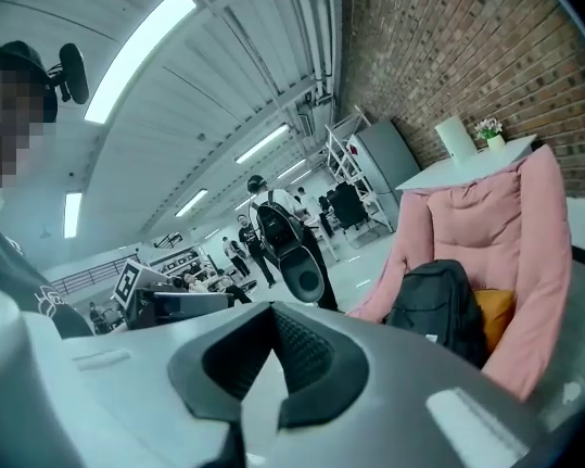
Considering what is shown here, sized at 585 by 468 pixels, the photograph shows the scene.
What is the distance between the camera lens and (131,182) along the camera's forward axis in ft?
6.020

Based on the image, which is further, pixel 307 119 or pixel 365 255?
pixel 307 119

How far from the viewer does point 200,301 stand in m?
0.181

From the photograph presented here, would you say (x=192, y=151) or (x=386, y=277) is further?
(x=192, y=151)

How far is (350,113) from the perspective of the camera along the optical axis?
8.603 ft

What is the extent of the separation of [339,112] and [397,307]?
385.8 centimetres

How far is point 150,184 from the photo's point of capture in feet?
7.222

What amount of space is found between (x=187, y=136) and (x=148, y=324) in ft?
8.899

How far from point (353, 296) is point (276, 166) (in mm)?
3617

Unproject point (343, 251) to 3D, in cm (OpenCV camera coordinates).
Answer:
(93.3, 32.1, 298.1)

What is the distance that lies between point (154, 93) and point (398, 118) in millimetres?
2778

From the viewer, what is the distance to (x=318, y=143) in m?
4.179

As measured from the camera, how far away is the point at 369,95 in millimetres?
1696

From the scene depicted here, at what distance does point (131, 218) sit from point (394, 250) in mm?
4416

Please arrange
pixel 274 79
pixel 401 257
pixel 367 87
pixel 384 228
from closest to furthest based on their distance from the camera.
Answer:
pixel 401 257 < pixel 367 87 < pixel 274 79 < pixel 384 228

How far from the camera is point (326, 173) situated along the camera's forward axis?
4.741 metres

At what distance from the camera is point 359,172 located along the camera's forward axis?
7.739ft

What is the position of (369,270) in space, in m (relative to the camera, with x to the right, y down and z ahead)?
(0.969, 0.466, 1.989)

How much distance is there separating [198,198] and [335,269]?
10.388 feet

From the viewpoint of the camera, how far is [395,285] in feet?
1.957

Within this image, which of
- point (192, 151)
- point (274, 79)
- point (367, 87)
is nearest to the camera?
point (367, 87)

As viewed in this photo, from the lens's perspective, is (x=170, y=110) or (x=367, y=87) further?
(x=367, y=87)

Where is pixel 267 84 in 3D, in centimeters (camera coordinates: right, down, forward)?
(-30.3, -219.3, 184.0)
